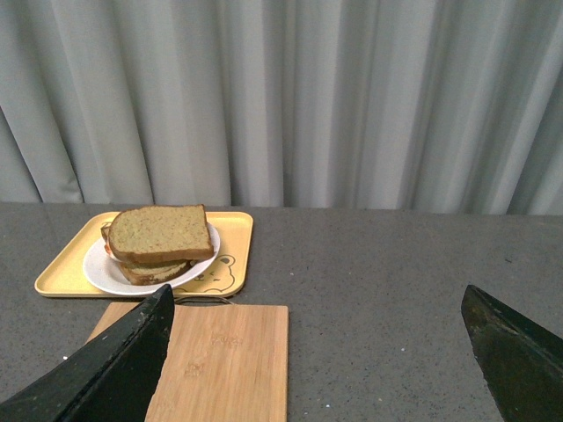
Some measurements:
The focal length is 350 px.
**Question:** How would the gripper need to translate, in its own coordinates, for its tips to touch the bamboo cutting board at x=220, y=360?
**Answer:** Move the gripper 7.8 cm left, 26.9 cm down and 18.2 cm forward.

